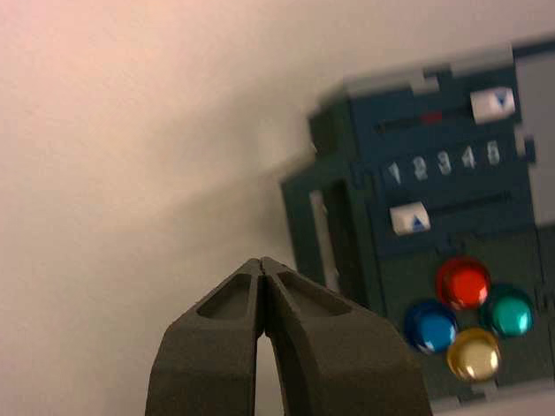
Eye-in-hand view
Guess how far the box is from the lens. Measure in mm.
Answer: 237
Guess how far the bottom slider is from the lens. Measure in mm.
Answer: 235
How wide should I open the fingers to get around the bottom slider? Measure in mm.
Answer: 22
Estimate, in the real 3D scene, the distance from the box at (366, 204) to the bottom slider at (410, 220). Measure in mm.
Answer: 29
